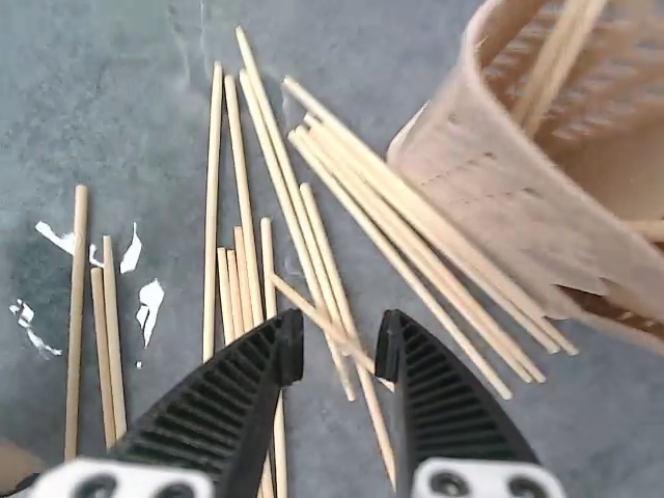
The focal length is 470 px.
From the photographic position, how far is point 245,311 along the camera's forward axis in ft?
0.876

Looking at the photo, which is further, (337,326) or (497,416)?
(337,326)

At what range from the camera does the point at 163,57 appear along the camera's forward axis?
0.881ft

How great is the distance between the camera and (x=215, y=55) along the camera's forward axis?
0.269m

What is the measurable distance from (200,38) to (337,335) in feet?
0.611

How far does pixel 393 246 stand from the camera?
27.1 centimetres

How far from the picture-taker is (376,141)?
0.271m

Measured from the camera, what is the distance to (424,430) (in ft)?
0.289

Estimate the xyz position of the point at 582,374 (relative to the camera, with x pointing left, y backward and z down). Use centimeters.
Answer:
(-14.9, -27.5, 7.6)

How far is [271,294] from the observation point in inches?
10.50

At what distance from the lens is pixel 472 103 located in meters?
0.121

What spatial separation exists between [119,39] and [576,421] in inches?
13.45

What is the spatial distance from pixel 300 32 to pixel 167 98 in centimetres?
8.4

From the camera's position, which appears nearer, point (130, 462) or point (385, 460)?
point (130, 462)

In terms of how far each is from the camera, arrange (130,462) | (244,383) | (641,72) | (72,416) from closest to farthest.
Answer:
(130,462) → (244,383) → (641,72) → (72,416)

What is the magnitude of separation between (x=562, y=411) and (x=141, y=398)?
244 mm

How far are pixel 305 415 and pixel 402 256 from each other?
10.7 centimetres

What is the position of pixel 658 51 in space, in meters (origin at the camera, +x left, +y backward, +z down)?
(-0.112, -0.157, -0.065)

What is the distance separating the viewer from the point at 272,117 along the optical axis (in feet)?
0.880

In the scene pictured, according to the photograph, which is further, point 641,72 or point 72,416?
point 72,416

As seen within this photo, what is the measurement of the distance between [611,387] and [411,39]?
232 millimetres

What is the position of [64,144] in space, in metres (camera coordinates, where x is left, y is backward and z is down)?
(0.148, -0.269, -0.056)

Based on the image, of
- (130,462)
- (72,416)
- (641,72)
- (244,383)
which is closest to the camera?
(130,462)
